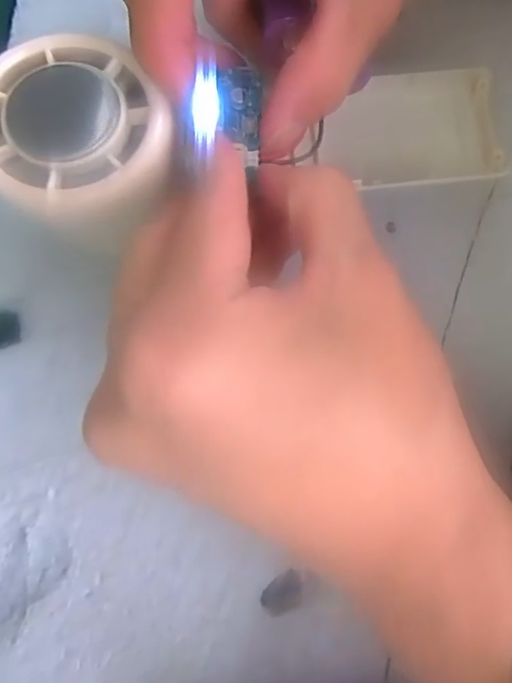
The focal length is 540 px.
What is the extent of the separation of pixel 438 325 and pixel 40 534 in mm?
146

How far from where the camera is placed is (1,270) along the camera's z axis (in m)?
0.21

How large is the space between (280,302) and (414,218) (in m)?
0.10

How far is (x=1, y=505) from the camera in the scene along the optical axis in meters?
0.20

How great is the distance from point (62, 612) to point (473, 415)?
0.467 feet

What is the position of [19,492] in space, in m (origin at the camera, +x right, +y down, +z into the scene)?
(-0.071, 0.043, 0.205)

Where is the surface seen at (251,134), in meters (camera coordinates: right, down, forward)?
(0.000, -0.065, 0.162)

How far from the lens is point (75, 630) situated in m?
0.20

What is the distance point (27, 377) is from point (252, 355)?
121 mm

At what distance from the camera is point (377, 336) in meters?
0.12

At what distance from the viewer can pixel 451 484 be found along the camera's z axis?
0.12 metres

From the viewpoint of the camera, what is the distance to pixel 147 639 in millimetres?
196

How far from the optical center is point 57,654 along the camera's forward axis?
0.653ft

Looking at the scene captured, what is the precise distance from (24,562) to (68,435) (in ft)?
0.13

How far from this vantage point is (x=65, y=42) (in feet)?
0.53

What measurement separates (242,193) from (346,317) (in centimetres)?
4.2

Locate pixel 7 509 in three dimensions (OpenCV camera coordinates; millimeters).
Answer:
(-74, 48, 205)

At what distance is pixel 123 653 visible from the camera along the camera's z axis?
197 mm
